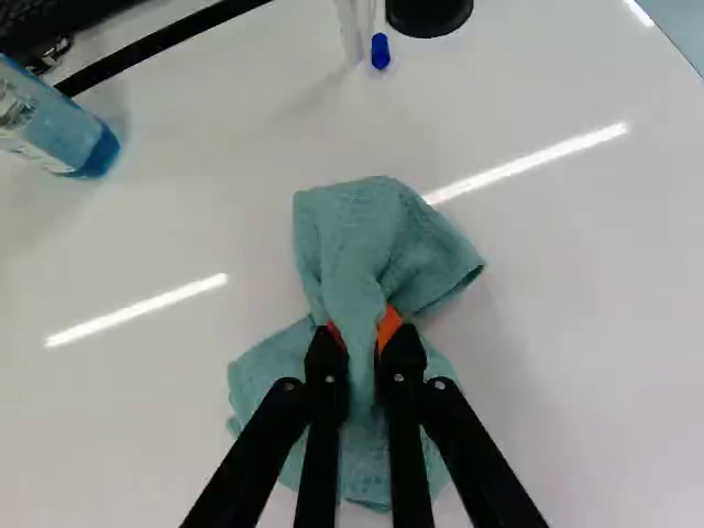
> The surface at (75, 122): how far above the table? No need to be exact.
approximately 4 centimetres
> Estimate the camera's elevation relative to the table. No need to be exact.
approximately 21 centimetres
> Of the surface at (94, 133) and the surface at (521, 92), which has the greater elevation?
the surface at (94, 133)
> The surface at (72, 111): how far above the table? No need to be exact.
approximately 5 centimetres
